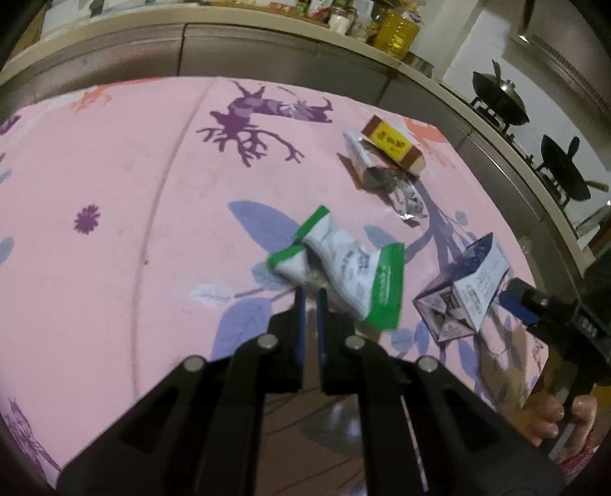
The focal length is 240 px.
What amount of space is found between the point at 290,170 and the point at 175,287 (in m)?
0.140

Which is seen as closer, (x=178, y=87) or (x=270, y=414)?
(x=270, y=414)

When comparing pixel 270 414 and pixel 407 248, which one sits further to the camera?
pixel 407 248

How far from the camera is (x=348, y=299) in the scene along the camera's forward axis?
0.425ft

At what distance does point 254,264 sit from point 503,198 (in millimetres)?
786

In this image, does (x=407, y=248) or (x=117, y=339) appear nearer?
(x=117, y=339)

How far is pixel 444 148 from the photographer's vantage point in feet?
1.419

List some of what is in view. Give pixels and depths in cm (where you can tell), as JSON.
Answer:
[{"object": "crumpled wrapper", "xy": [340, 267], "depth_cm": 13.3}, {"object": "carton", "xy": [466, 290], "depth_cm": 13.6}, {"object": "stove", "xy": [523, 151]}, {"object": "cloth-covered worktop", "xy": [115, 191], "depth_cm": 13.2}, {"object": "small box", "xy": [393, 145], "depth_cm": 19.1}, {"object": "torn foil pack", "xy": [382, 176], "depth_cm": 21.0}]

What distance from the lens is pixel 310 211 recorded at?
0.612 ft

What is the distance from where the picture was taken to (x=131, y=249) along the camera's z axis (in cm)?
11.8

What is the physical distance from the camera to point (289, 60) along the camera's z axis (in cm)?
49.9

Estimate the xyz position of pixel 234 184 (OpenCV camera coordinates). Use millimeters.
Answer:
(-59, -45, 175)

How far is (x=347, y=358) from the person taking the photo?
7.3 cm

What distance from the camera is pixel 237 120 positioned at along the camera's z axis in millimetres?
228

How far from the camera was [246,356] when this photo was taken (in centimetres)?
6.9

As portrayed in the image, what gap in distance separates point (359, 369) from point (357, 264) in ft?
0.256

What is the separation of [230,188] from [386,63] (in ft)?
2.766

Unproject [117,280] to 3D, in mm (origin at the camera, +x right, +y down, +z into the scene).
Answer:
(-115, 23, 105)
